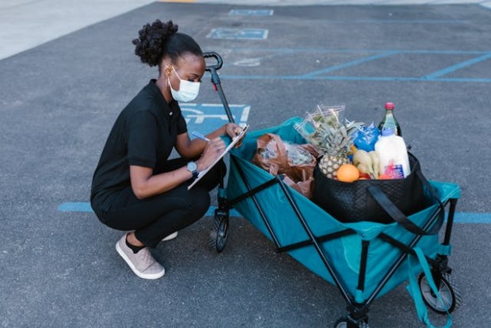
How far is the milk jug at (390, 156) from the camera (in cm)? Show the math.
Opposite edges: (387, 127), (395, 178)
Real span: about 26.6 cm
Span in pixels = sqrt((395 - 387)^2 + (178 - 127)^2) = 52 px
Focal length: about 520 px
Depth = focal length * real span / span in pixels = 520 * 26.6 / 52 = 266.0 cm
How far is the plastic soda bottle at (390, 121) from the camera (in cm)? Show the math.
Opposite edges: (394, 103), (394, 132)
Real span: about 17.3 cm
Span in pixels = 132 - 103 = 29 px
Depth = focal length * real span / span in pixels = 520 * 17.3 / 29 = 310.2 cm
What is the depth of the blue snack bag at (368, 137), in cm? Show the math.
Opposite edges: (371, 123), (371, 151)
Real span: about 15.7 cm
Span in pixels = 151 - 123 = 28 px
Depth = focal length * real span / span in pixels = 520 * 15.7 / 28 = 291.6 cm
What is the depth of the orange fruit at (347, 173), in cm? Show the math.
Opposite edges: (335, 173), (359, 173)
Real span: about 11.8 cm
Span in pixels = 359 - 335 = 24 px
Depth = focal length * real span / span in pixels = 520 * 11.8 / 24 = 255.7 cm
